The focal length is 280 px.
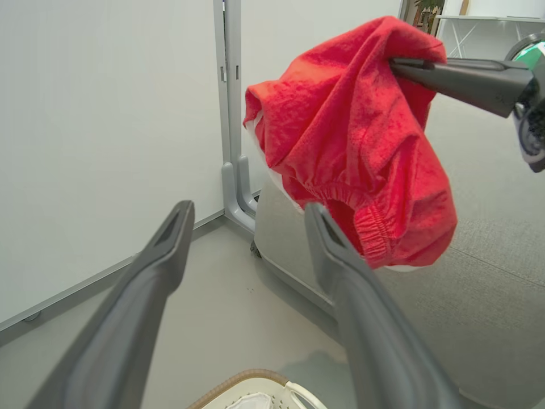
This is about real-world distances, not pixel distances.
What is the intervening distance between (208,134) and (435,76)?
0.62 m

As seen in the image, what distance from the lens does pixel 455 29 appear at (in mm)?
3199

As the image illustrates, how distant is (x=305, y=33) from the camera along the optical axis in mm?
852

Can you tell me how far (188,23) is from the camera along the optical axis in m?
0.57

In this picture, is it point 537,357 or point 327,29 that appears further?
point 327,29

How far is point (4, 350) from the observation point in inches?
20.48

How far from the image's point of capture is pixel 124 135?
55.4 cm

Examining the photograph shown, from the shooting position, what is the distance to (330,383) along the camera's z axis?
1.819 feet

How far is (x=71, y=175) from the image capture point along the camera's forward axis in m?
0.50

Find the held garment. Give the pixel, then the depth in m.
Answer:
[355, 142], 0.181 m

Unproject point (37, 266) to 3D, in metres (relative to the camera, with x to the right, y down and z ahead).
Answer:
(-0.486, 0.131, 0.516)

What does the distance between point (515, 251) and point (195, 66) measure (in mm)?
675

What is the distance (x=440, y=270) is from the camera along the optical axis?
418 mm

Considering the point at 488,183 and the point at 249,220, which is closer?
the point at 488,183

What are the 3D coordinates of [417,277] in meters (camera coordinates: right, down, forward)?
(0.213, 0.107, 0.434)

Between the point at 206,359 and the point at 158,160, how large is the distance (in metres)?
0.46

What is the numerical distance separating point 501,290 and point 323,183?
0.34 metres

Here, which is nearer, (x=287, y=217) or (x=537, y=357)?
(x=537, y=357)
